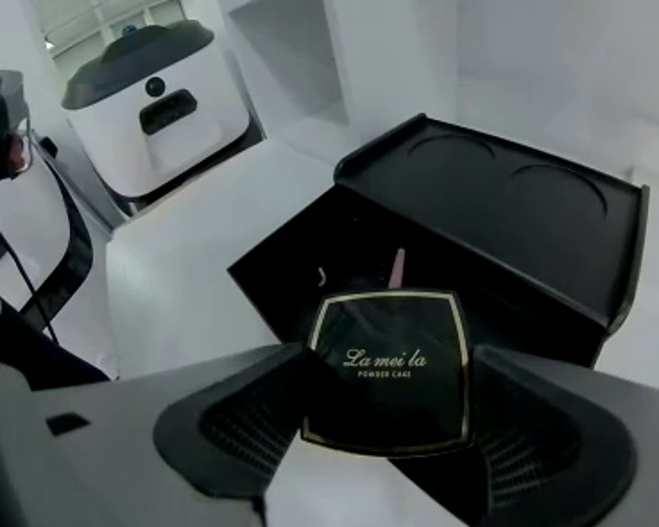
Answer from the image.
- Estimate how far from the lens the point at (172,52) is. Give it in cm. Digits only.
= 58.3
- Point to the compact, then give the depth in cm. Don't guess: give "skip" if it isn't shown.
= (391,370), 9.4 centimeters
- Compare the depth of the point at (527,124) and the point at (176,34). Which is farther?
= point at (176,34)
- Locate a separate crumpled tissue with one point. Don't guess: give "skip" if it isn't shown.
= skip
